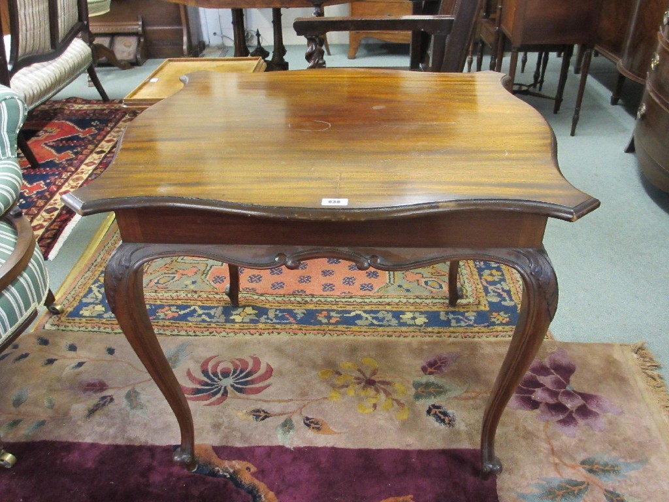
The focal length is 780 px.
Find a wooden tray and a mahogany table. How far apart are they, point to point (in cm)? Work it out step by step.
Wooden tray: at (180, 67), depth ≈ 277.8 cm
Mahogany table: at (336, 193), depth ≈ 147.5 cm
Offset in the image plane ≈ 76.8 cm
Depth offset = 277.8 − 147.5 = 130.3 cm
Total distance = √(offset in the image plane² + depth offset²) = √(76.8² + 130.3²) = 151.2 cm
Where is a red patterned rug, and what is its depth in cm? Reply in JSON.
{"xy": [65, 159], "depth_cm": 298.7}
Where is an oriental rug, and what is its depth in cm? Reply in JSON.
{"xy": [297, 300], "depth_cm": 221.6}
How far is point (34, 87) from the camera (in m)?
2.815
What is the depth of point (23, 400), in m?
1.929
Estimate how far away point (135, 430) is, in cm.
185.9
